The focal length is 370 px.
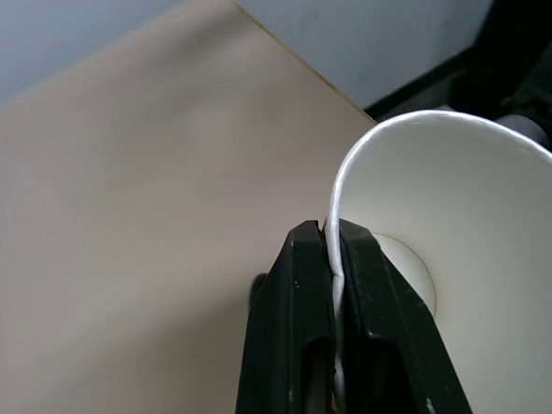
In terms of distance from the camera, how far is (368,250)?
0.071 meters

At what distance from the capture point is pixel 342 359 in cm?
6.4

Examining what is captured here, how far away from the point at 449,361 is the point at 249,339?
3.2cm

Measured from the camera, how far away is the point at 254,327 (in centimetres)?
6.1

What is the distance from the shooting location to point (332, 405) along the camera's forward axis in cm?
6.5

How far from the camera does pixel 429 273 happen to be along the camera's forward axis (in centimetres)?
14.0

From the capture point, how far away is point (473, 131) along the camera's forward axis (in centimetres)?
8.4

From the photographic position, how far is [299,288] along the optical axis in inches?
2.48

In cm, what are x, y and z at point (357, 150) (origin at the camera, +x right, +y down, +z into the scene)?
(1.8, -1.2, 7.8)

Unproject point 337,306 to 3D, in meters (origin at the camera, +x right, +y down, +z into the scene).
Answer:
(0.011, 0.018, 0.066)

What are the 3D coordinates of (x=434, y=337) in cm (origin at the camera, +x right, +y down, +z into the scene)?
(2.6, 2.1, 5.8)

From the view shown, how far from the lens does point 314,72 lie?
15.79 inches

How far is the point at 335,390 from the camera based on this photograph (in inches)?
2.50
